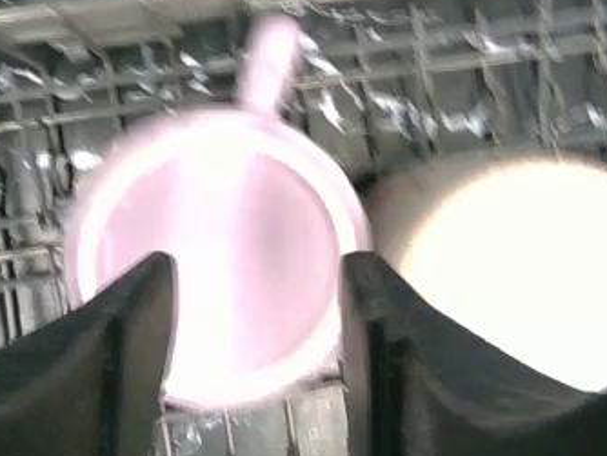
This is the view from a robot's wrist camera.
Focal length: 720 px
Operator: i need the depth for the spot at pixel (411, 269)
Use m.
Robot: 0.220m.
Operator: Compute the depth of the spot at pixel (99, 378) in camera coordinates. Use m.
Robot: 0.085m.
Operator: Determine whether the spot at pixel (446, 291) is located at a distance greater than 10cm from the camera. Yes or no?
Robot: Yes.
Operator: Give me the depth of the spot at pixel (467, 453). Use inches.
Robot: 2.0in.
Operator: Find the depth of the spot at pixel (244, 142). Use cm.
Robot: 23.2cm.
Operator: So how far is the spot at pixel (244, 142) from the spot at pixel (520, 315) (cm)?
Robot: 10.2cm.
